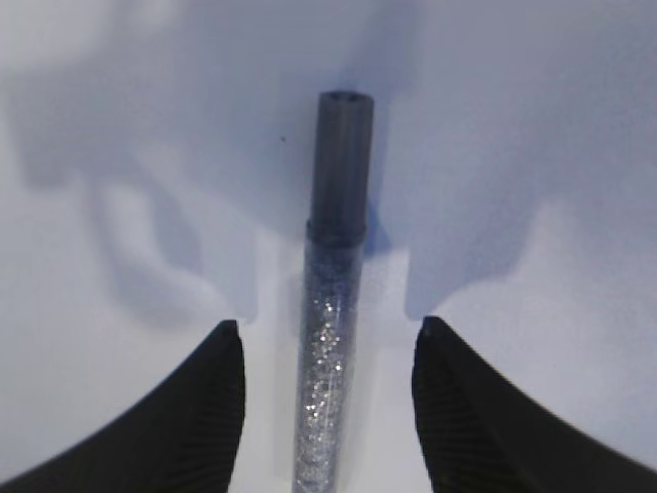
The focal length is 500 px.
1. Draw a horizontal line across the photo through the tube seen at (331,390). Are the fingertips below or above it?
Above
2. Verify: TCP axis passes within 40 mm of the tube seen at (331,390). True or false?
True
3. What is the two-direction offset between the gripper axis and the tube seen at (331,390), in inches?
0.1 in to the right, 0.9 in down
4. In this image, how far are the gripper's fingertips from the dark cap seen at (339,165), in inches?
1.6 in
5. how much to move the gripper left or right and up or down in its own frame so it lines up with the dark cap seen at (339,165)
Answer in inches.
0.1 in to the right, 1.6 in up
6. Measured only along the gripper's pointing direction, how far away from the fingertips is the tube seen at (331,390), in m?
0.007 m
